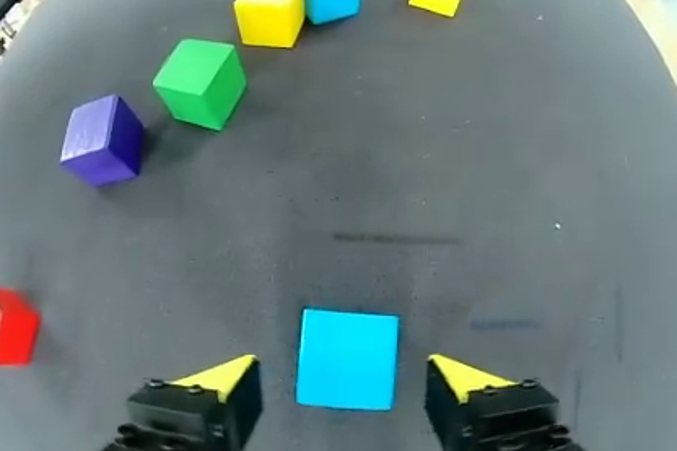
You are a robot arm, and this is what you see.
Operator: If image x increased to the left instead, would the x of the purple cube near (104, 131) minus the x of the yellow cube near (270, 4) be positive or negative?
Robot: positive
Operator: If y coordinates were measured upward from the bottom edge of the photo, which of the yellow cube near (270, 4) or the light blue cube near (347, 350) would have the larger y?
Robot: the yellow cube
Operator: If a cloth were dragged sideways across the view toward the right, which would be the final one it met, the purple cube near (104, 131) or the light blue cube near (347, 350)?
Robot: the light blue cube
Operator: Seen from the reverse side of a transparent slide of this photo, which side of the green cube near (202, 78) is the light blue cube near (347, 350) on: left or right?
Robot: left
